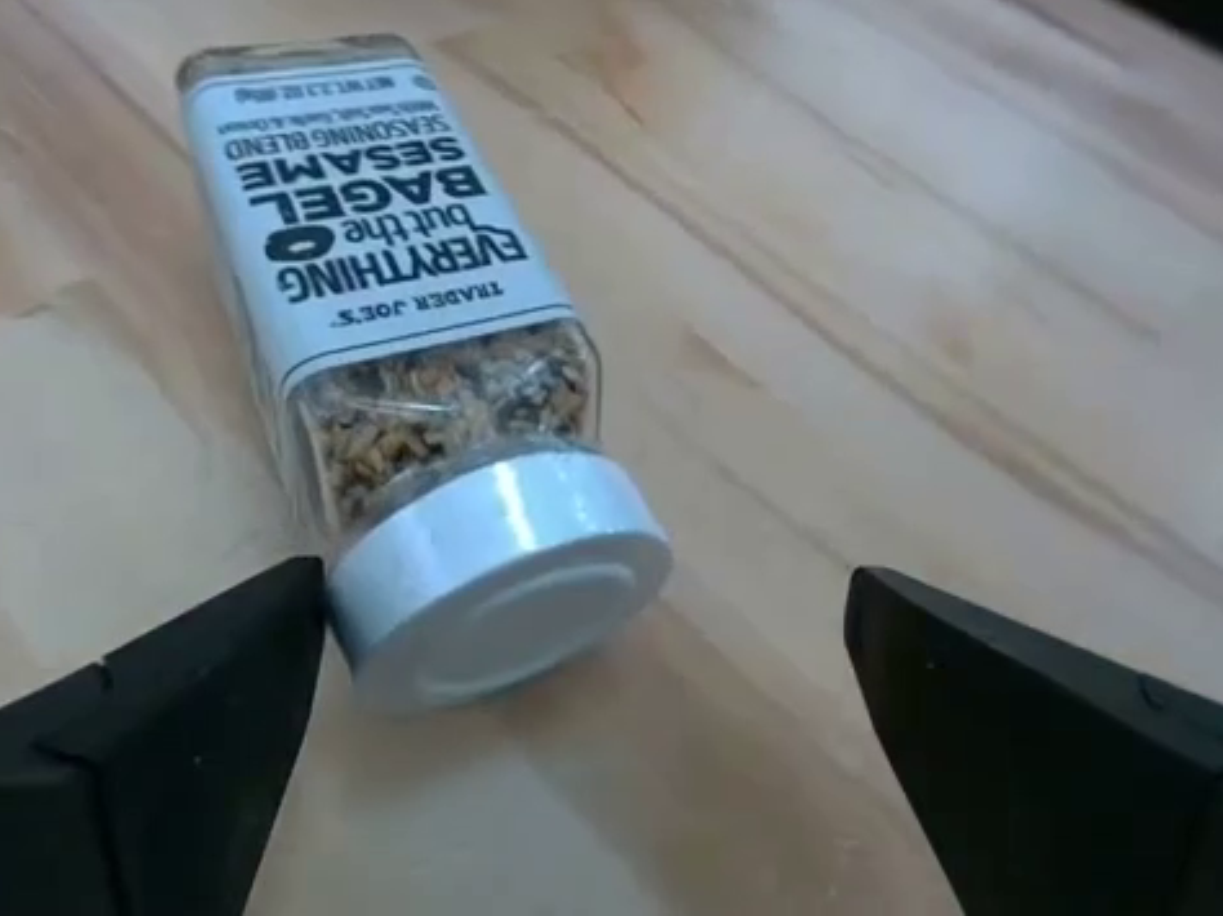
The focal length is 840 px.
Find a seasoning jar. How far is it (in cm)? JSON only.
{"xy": [424, 359], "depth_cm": 10.6}
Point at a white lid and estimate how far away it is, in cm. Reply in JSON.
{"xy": [517, 563], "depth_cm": 9.4}
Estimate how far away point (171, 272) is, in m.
0.165
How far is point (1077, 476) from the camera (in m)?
0.169
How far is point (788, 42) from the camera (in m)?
0.252
